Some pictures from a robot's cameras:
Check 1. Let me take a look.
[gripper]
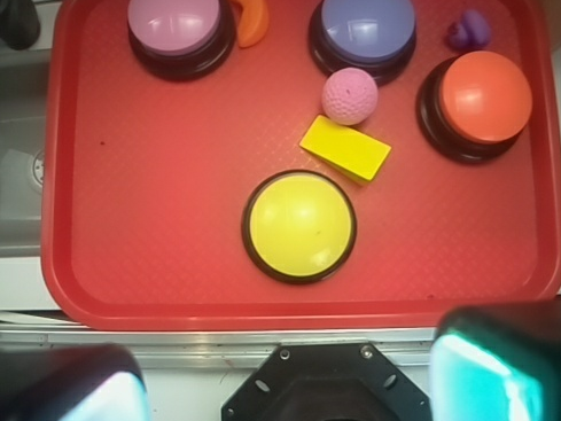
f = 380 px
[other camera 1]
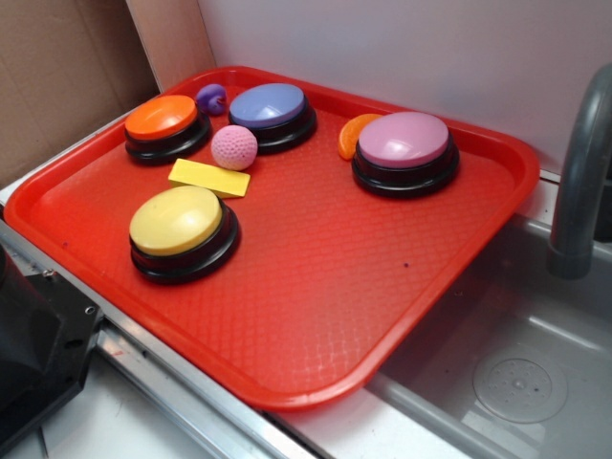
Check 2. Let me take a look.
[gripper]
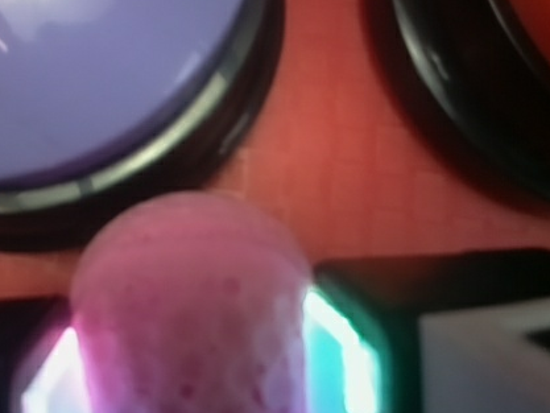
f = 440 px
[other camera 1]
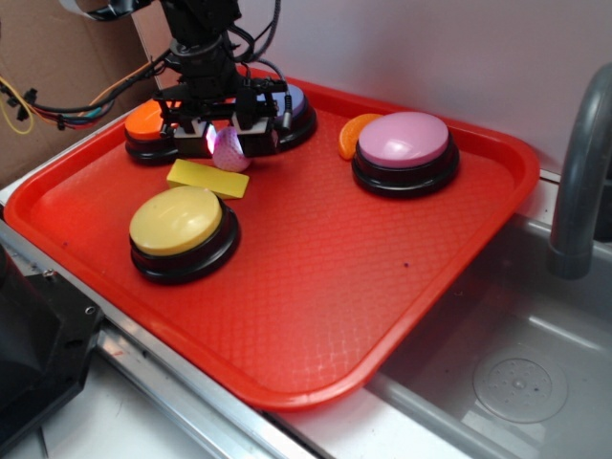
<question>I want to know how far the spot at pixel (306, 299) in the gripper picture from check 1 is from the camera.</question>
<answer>roughly 289 millimetres</answer>
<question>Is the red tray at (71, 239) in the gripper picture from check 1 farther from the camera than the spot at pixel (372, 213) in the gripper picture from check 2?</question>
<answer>yes</answer>
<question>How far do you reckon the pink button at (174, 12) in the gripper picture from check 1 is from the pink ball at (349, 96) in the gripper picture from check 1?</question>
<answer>roughly 147 millimetres</answer>
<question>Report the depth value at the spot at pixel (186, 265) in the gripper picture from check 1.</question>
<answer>roughly 294 millimetres</answer>
